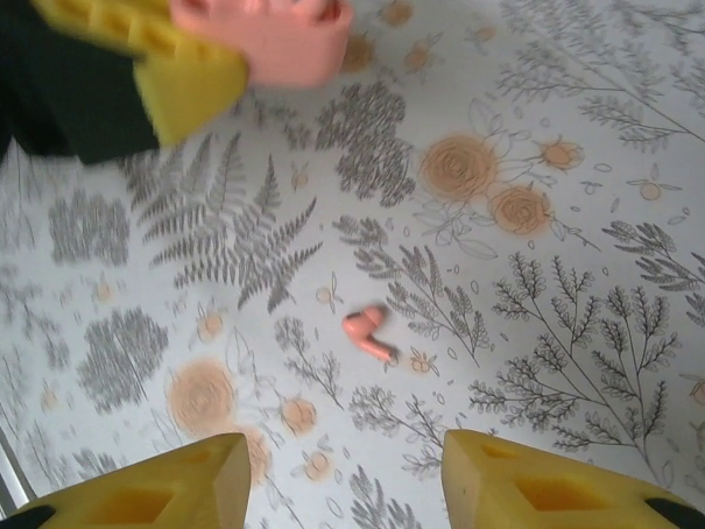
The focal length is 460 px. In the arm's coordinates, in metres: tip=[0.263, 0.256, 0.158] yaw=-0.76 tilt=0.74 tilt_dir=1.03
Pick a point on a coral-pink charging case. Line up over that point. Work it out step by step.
Coral-pink charging case: at (291, 41)
Going straight down, the gripper lands at: (399, 426)
Offset right in the picture ≈ -0.019 m
Offset up in the picture ≈ 0.128 m
Picture right, in the arm's axes = (cos(yaw), sin(yaw)) = (cos(-0.76), sin(-0.76)) = (0.725, -0.689)
Picture up, in the arm's axes = (-sin(yaw), cos(yaw)) = (0.689, 0.725)
Move = offset right * picture right + offset up * picture up = -0.019 * (0.725, -0.689) + 0.128 * (0.689, 0.725) = (0.074, 0.106) m
New position = tip + move = (0.263, 0.256) + (0.074, 0.106) = (0.337, 0.362) m
Length of the move = sqrt(0.074^2 + 0.106^2) = 0.129 m
Lined up already (within 0.02 m)? 0.129 >= 0.02, so no
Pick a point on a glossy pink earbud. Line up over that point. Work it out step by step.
Glossy pink earbud: at (358, 325)
Going straight down, the gripper lands at: (399, 426)
Offset right in the picture ≈ -0.018 m
Offset up in the picture ≈ 0.051 m
Picture right, in the arm's axes = (cos(yaw), sin(yaw)) = (cos(-0.76), sin(-0.76)) = (0.725, -0.689)
Picture up, in the arm's axes = (-sin(yaw), cos(yaw)) = (0.689, 0.725)
Move = offset right * picture right + offset up * picture up = -0.018 * (0.725, -0.689) + 0.051 * (0.689, 0.725) = (0.022, 0.049) m
New position = tip + move = (0.263, 0.256) + (0.022, 0.049) = (0.285, 0.305) m
Length of the move = sqrt(0.022^2 + 0.049^2) = 0.054 m
Lined up already (within 0.02 m)? 0.054 >= 0.02, so no
